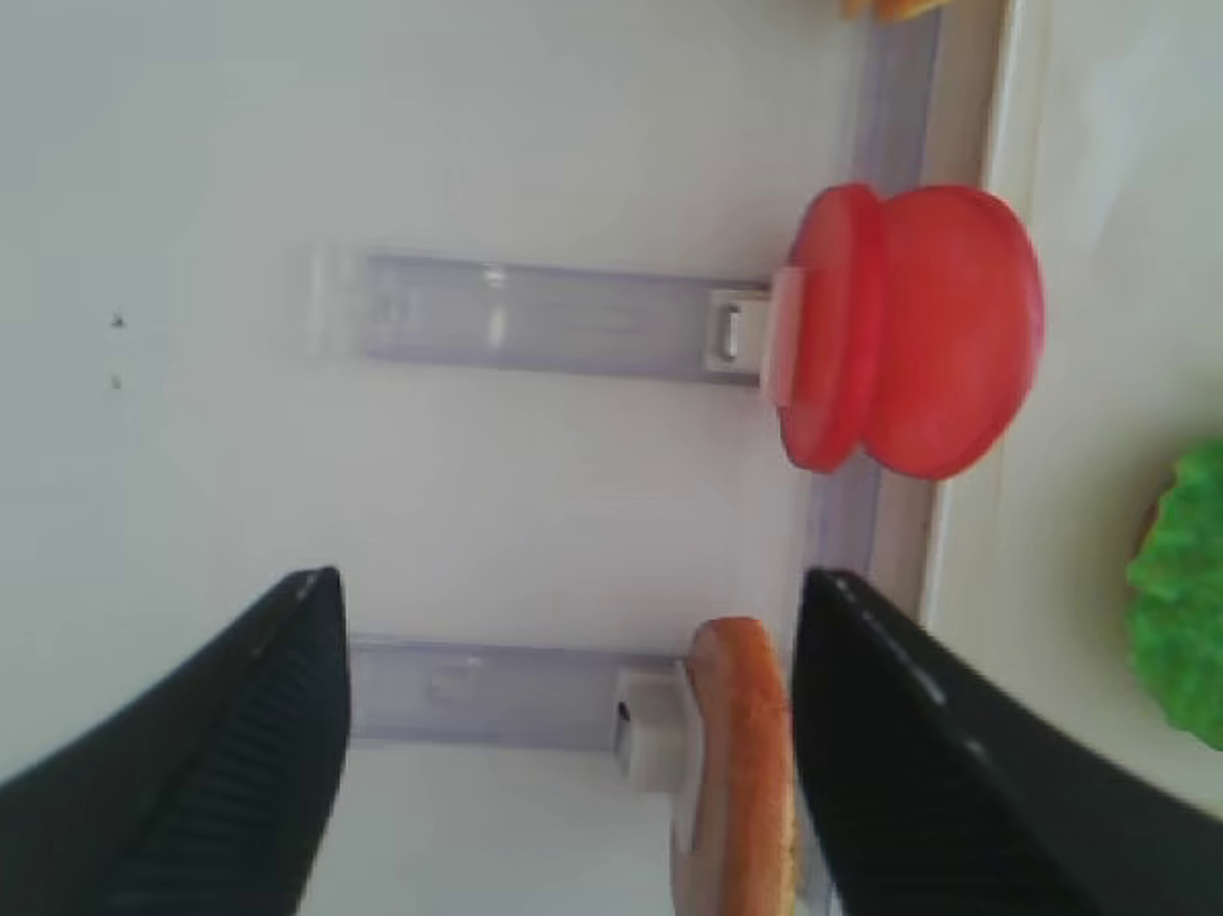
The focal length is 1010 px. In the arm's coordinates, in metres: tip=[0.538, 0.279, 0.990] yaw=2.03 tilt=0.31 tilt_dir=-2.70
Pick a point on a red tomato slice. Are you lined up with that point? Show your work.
Red tomato slice: pixel (841, 237)
Going straight down, the gripper lands at: (560, 418)
Gap right in the picture ≈ 0.070 m
Gap up in the picture ≈ 0.054 m
Picture right, in the arm's axes = (cos(yaw), sin(yaw)) = (cos(2.03), sin(2.03)) = (-0.443, 0.896)
Picture up, in the arm's axes = (-sin(yaw), cos(yaw)) = (-0.896, -0.443)
Move = gap right × picture right + gap up × picture up = 0.070 × (-0.443, 0.896) + 0.054 × (-0.896, -0.443) = (-0.079, 0.039) m
Goal = tip + move = (0.538, 0.279) + (-0.079, 0.039) = (0.459, 0.318) m
Length of the move = √((-0.079)² + 0.039²) = 0.088 m
Lined up (within 0.02 m)? 0.088 ≥ 0.02, so no
